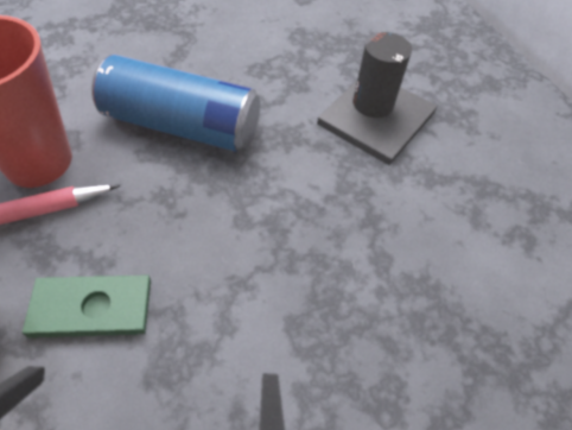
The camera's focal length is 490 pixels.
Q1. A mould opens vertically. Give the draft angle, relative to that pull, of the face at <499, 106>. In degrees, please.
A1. 90

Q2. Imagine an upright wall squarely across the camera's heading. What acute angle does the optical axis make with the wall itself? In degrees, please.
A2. 34

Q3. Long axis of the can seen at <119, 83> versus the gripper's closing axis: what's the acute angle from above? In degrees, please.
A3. 17

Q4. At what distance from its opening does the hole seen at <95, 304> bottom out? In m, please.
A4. 0.007

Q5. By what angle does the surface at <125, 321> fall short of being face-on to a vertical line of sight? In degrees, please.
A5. 0

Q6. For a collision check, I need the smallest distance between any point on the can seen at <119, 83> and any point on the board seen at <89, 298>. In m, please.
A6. 0.121

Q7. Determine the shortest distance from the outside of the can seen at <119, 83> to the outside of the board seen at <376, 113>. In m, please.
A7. 0.053

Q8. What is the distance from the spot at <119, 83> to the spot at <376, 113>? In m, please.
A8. 0.219

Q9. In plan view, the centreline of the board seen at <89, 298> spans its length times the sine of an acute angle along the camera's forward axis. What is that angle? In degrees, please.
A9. 4

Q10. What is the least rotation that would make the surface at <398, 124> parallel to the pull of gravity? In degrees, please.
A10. 90

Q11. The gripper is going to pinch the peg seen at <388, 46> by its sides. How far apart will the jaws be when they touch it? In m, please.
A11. 0.038

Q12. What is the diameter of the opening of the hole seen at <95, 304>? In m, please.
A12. 0.020

